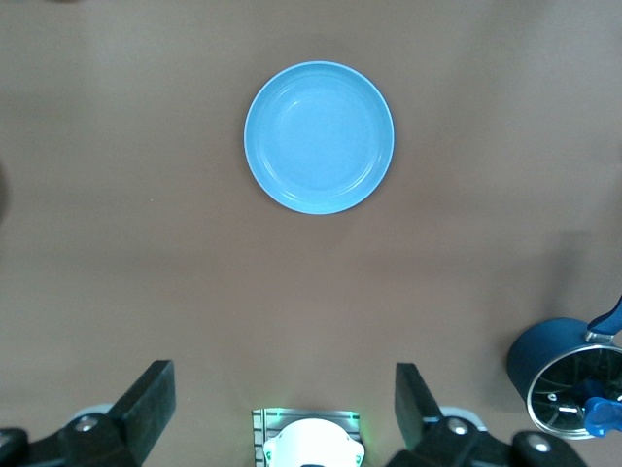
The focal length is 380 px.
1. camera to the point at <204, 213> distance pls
22.0 in
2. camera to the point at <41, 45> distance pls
19.4 in
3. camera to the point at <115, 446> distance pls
3.9 in
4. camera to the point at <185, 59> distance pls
19.4 in
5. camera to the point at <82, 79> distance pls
19.8 in
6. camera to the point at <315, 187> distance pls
21.2 in
